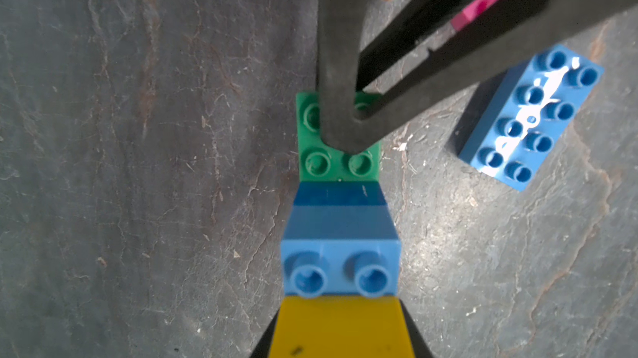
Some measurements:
Operator: If objects were handed over in order from the top of the image to the bottom, which of the green brick at 317,162 or the partial heart at 340,226 would be handed over last?
Robot: the partial heart
Operator: Which side of the frame, left or right, would you cut away to lose the loose light blue brick at 526,119 while keeping the partial heart at 340,226?
Robot: right
Operator: Once the picture is given a quarter turn to the left, is the partial heart at 340,226 positioned lower or higher than the loose light blue brick at 526,119?
Robot: lower
